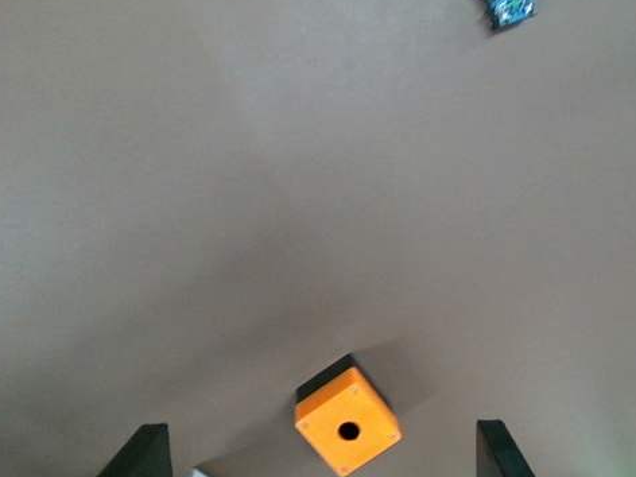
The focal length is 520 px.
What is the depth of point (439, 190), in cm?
50.7
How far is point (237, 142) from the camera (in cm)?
47.7
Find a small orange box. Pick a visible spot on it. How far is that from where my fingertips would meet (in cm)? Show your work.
Where the fingertips would meet: at (323, 431), depth ≈ 16.4 cm
Small orange box: at (345, 418), depth ≈ 48.8 cm
Ahead = object depth − fingertip depth = 48.8 − 16.4 = 32.4 cm
Right of the fingertips ≈ 0.0 cm
Down from the fingertips ≈ 10.6 cm
Distance = √(ahead² + right² + down²) = √(32.4² + 0.0² + 10.6²) = 34.1 cm
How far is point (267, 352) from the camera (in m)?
0.53
